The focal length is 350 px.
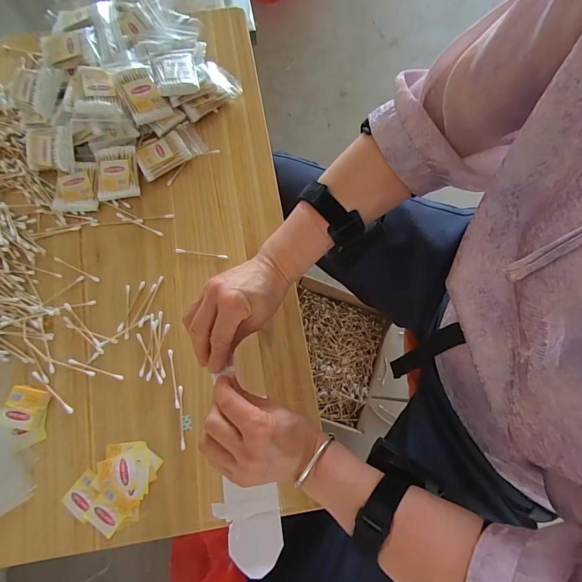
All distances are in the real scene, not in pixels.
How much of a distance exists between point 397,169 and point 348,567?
0.471 m

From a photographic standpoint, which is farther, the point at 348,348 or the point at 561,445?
the point at 348,348

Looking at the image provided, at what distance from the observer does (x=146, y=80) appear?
0.483 m

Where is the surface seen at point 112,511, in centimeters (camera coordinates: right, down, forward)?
(-20.0, 24.8, 39.0)

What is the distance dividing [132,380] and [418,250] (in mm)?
391

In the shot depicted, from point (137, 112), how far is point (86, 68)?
3.71 inches

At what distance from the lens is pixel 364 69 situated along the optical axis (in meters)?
1.140

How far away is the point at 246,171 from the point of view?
51.3 centimetres

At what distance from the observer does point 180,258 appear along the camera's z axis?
472mm

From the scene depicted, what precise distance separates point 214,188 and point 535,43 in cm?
38.9

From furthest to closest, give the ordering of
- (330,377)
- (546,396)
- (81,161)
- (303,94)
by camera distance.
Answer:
1. (303,94)
2. (330,377)
3. (81,161)
4. (546,396)

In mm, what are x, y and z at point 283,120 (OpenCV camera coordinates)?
(-24, -555, 1129)

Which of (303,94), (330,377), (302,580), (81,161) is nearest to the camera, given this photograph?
(302,580)

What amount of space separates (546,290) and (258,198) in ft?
1.238

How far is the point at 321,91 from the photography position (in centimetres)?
114.2

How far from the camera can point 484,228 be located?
0.888ft

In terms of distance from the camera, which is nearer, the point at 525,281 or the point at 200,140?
the point at 525,281

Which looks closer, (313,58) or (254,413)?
(254,413)

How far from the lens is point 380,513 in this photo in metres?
0.286

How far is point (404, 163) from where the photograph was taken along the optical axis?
0.320 meters

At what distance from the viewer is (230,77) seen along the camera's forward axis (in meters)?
0.536

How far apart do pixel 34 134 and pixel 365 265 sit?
494 millimetres

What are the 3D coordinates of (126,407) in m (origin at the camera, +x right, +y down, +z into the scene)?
(-0.199, 0.141, 0.420)
